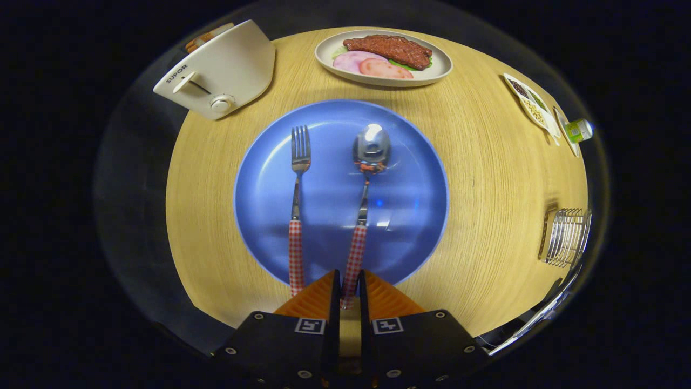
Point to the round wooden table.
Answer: (486, 178)
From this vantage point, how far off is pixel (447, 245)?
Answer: 0.172 m
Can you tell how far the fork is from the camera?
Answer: 0.171 m
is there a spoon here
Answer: yes
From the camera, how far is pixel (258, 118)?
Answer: 0.193 m
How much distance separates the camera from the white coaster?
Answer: no white coaster visible
